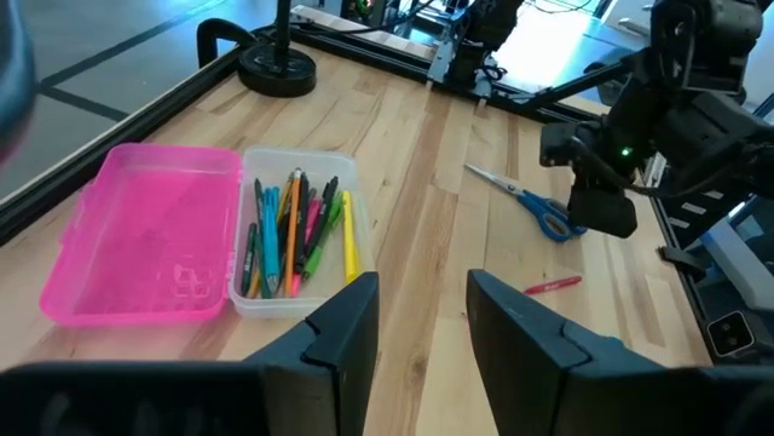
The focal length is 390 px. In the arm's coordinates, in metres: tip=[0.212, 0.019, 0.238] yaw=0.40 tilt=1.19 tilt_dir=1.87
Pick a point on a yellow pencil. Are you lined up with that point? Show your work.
Yellow pencil: at (351, 248)
Going straight down, the gripper lands: below the picture
Gap right in the picture ≈ 0.001 m
Gap up in the picture ≈ 0.222 m
Picture right, in the arm's axes = (cos(yaw), sin(yaw)) = (cos(0.40), sin(0.40)) = (0.921, 0.389)
Picture up, in the arm's axes = (-sin(yaw), cos(yaw)) = (-0.389, 0.921)
Move = gap right · picture right + gap up · picture up = 0.001 · (0.921, 0.389) + 0.222 · (-0.389, 0.921) = (-0.085, 0.205) m
New position = tip + move = (0.212, 0.019) + (-0.085, 0.205) = (0.127, 0.224) m
Distance to move = √((-0.085)² + 0.205²) = 0.222 m
Lined up (within 0.02 m)? 0.222 ≥ 0.02, so no
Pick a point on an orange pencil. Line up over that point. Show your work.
Orange pencil: at (296, 173)
Going straight down, the gripper lands: below the picture
Gap right in the picture ≈ -0.076 m
Gap up in the picture ≈ 0.322 m
Picture right, in the arm's axes = (cos(yaw), sin(yaw)) = (cos(0.40), sin(0.40)) = (0.921, 0.389)
Picture up, in the arm's axes = (-sin(yaw), cos(yaw)) = (-0.389, 0.921)
Move = gap right · picture right + gap up · picture up = -0.076 · (0.921, 0.389) + 0.322 · (-0.389, 0.921) = (-0.195, 0.267) m
New position = tip + move = (0.212, 0.019) + (-0.195, 0.267) = (0.017, 0.286) m
Distance to move = √((-0.195)² + 0.267²) = 0.331 m
Lined up before moving (within 0.02 m)? 0.331 ≥ 0.02, so no
